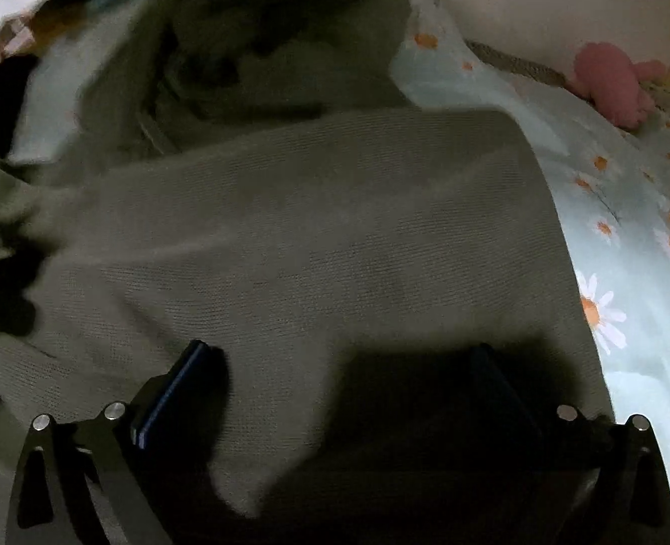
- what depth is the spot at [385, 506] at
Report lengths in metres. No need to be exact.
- Roughly 0.09 m.
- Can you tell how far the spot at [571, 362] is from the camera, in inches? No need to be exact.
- Roughly 4 in.
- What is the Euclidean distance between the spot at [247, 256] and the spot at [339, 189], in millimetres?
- Roughly 55 mm.
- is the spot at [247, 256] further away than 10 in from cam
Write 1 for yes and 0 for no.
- 0
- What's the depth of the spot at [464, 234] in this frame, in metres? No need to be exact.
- Roughly 0.14 m.
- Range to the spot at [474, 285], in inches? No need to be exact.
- Roughly 5 in.
